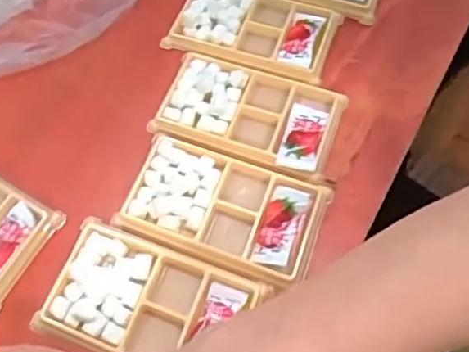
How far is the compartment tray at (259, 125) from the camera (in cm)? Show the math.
Opposite edges: (169, 86), (334, 139)
Physical size ≈ 13.4 cm
Size in the image = √((334 − 169)² + (139 − 86)²) = 173 px
Focal length ≈ 560 px
Depth = focal length × physical size ÷ size in the image = 560 × 13.4 ÷ 173 = 43.4 cm
